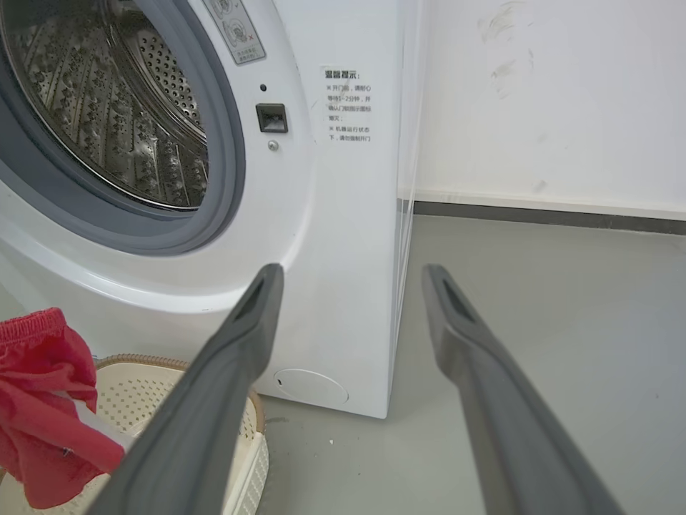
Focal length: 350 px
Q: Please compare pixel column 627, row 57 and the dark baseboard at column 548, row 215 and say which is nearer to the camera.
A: Pixel column 627, row 57 is nearer the lens.
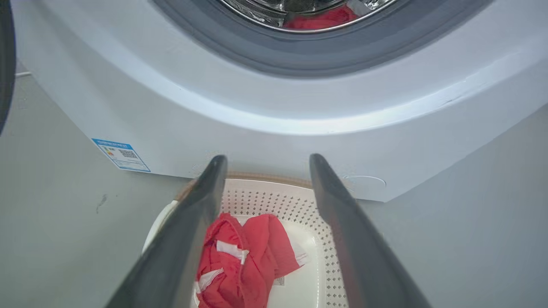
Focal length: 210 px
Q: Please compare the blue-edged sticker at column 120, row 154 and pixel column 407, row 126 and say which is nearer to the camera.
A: Pixel column 407, row 126 is nearer the lens.
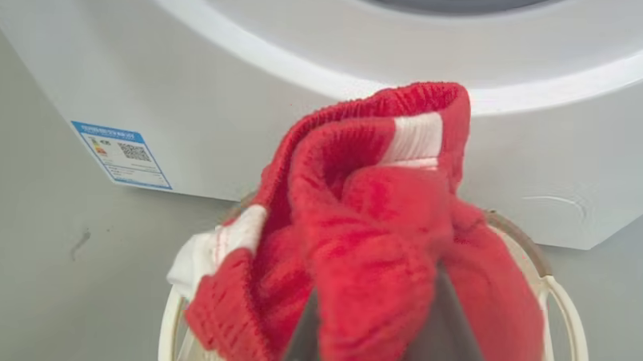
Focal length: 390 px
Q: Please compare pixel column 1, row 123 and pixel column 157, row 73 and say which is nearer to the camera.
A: Pixel column 157, row 73 is nearer the lens.
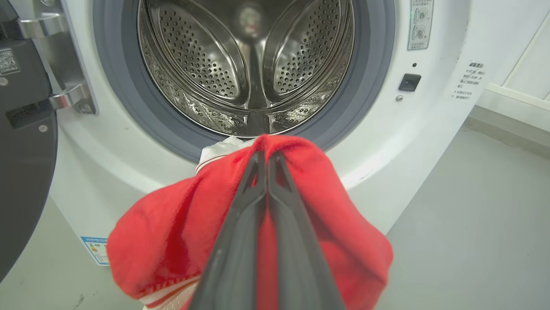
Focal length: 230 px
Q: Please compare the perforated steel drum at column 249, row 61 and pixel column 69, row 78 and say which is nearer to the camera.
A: Pixel column 69, row 78 is nearer the lens.
